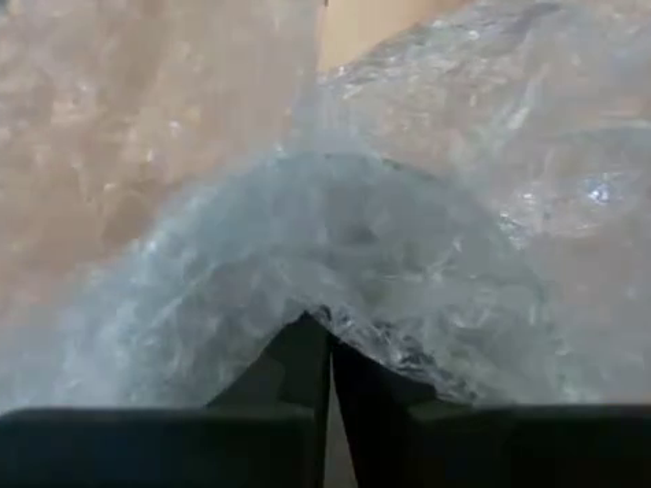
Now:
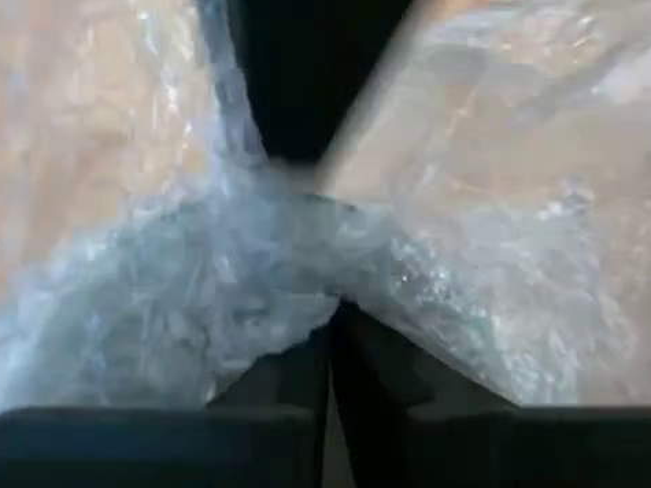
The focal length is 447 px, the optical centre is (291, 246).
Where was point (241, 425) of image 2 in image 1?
on the gripper
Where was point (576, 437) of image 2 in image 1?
on the gripper
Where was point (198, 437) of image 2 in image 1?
on the gripper
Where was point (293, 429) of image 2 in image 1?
on the gripper
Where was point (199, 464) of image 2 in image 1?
on the gripper
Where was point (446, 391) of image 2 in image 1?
on the gripper
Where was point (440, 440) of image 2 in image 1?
on the gripper
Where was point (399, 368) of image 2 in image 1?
on the gripper
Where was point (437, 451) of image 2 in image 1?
on the gripper
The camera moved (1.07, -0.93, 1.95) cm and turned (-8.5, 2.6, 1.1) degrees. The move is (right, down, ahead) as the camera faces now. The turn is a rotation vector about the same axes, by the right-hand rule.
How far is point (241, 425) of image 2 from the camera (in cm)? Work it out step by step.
Same point in image 1: it moves with the camera, so can't triangulate
Depth ≈ 3.4 cm
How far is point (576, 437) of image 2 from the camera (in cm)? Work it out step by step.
Same point in image 1: it moves with the camera, so can't triangulate
Depth ≈ 3.5 cm
